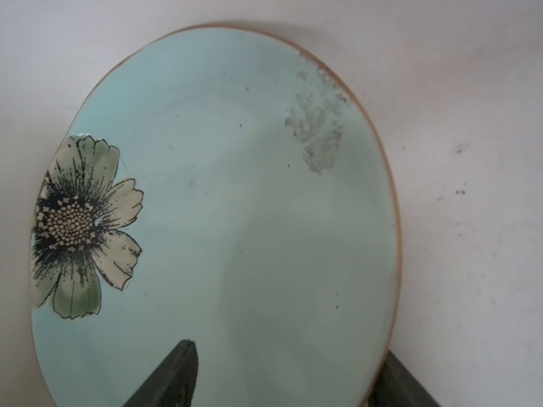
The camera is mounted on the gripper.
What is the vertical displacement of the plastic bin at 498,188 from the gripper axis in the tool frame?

up 2.2 inches

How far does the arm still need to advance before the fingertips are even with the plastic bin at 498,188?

about 0.9 inches

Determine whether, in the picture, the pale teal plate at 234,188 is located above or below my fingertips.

above

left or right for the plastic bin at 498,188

right

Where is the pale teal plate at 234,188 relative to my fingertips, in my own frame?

left 0.8 inches; up 1.8 inches; forward 2.0 inches

